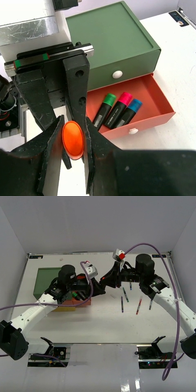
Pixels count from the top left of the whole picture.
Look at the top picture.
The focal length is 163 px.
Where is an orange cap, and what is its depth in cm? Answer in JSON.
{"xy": [72, 138], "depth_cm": 11.7}
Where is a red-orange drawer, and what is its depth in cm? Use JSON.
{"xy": [156, 110], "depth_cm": 39.7}
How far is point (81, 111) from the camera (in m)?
0.159
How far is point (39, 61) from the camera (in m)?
0.123
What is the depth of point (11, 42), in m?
0.081
